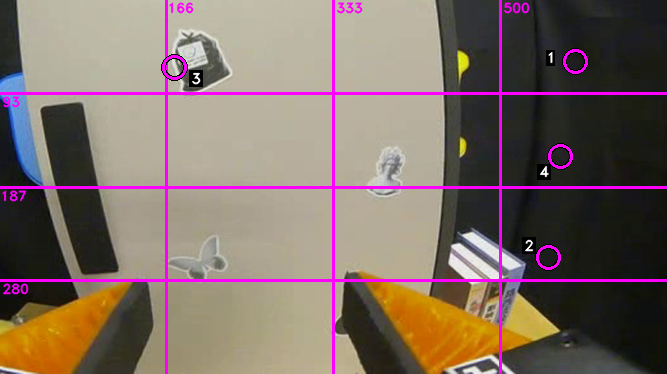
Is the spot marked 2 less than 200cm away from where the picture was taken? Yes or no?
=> Yes.
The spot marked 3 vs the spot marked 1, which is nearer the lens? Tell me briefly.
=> The spot marked 3.
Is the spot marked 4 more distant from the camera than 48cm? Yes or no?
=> Yes.
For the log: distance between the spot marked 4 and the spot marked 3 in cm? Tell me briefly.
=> Estimated: 106.0cm.
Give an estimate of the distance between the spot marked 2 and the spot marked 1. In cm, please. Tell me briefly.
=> Around 61.0cm.
